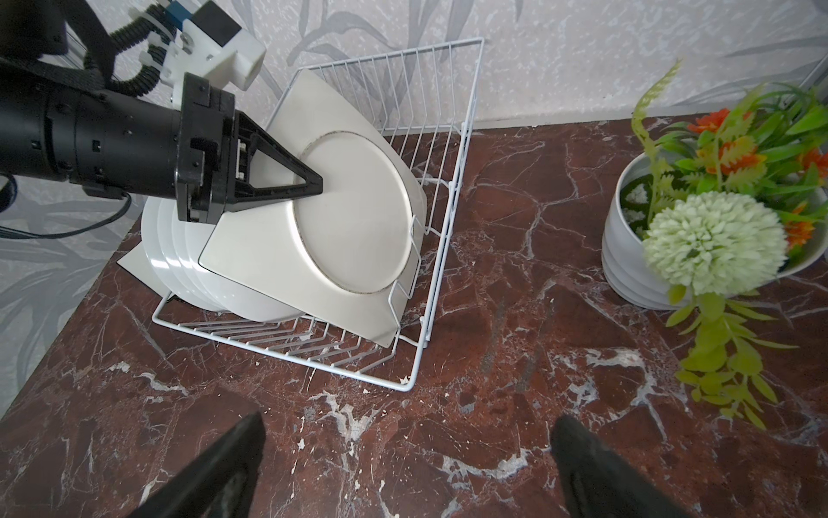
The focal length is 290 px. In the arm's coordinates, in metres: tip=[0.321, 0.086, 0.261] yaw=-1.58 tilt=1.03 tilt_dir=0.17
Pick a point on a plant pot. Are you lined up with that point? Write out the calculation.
Plant pot: pixel (634, 281)
Where the gripper would land if lowered vertically: (469, 439)
Error right in the image: about 0.172 m
Error up in the image: about 0.118 m
Image right, in the arm's axes = (cos(yaw), sin(yaw)) = (cos(-1.58), sin(-1.58)) = (-0.009, -1.000)
Image up, in the arm's axes = (-sin(yaw), cos(yaw)) = (1.000, -0.009)
Move = error right * image right + error up * image up = 0.172 * (-0.009, -1.000) + 0.118 * (1.000, -0.009) = (0.116, -0.173) m
New position = tip + move = (0.321, 0.086) + (0.116, -0.173) = (0.437, -0.087) m
Length of the move = sqrt(0.116^2 + (-0.173)^2) = 0.208 m
Lined up (within 0.02 m)? 0.208 >= 0.02, so no
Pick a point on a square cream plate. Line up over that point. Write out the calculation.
Square cream plate: pixel (326, 251)
Where the gripper would land if lowered vertically: (469, 439)
Error right in the image: about -0.097 m
Error up in the image: about 0.136 m
Image right, in the arm's axes = (cos(yaw), sin(yaw)) = (cos(-1.58), sin(-1.58)) = (-0.009, -1.000)
Image up, in the arm's axes = (-sin(yaw), cos(yaw)) = (1.000, -0.009)
Move = error right * image right + error up * image up = -0.097 * (-0.009, -1.000) + 0.136 * (1.000, -0.009) = (0.137, 0.096) m
New position = tip + move = (0.321, 0.086) + (0.137, 0.096) = (0.458, 0.182) m
Length of the move = sqrt(0.137^2 + 0.096^2) = 0.167 m
Already lined up (within 0.02 m)? 0.167 >= 0.02, so no
